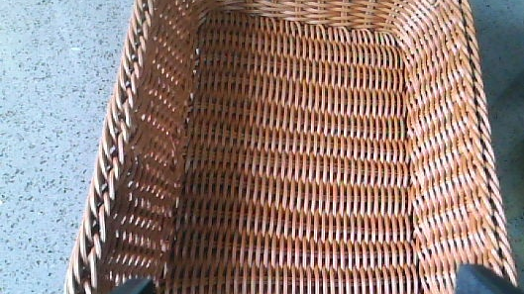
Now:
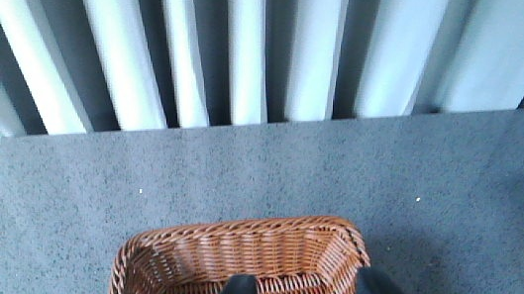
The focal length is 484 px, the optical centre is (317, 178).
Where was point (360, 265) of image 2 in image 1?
[458, 21]
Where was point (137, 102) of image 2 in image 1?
out of view
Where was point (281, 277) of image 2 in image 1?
[348, 29]
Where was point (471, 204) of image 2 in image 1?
out of view
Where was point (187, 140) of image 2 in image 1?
out of view
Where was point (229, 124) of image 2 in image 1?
out of view
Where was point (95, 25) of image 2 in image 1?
out of view
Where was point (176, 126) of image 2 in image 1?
out of view
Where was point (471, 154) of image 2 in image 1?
out of view
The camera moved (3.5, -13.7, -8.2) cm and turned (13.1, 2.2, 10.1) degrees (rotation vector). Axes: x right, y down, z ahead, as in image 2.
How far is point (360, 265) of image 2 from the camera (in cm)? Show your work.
Same point in image 1: (458, 21)
Lens distortion: small
Without the rotation = (458, 21) rotated by (-13.1, -2.2, -10.1) degrees = (413, 118)
Shift in y = 118 - 265 = -147 px
Pixels from centre = 118 - 178 = -60 px
Depth = (focal length · move down - pixels from centre · move ahead) / shift = (484 · (-13.7) - (-60) · (-8.2)) / (-147) = (-6630.8 - 492) / (-147) = -7122.8 / (-147) = 48.5 cm
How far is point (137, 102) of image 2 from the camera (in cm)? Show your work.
Same point in image 1: out of view, so can't triangulate
Depth ≈ 62.3 cm
